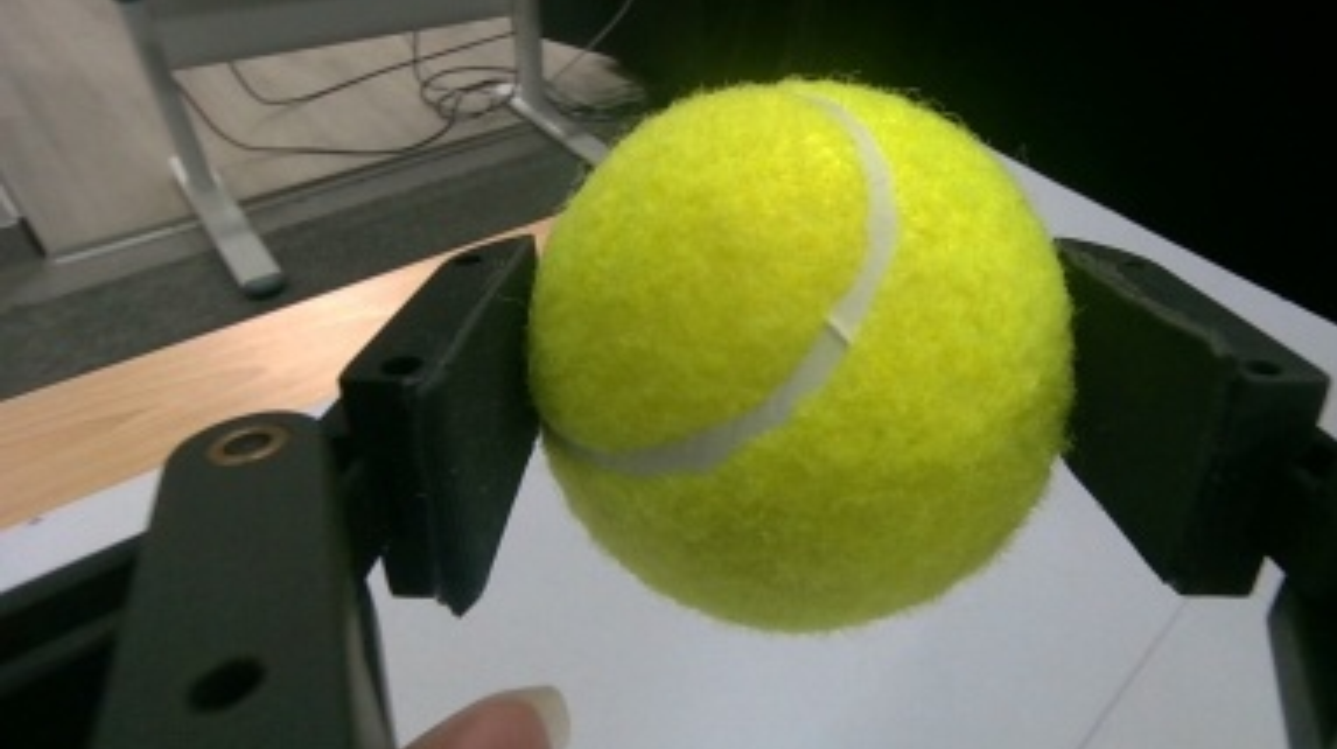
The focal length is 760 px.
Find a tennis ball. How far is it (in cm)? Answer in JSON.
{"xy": [799, 344], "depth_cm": 7.9}
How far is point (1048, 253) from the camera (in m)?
0.094
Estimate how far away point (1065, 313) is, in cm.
9.4
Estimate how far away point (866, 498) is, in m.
0.081
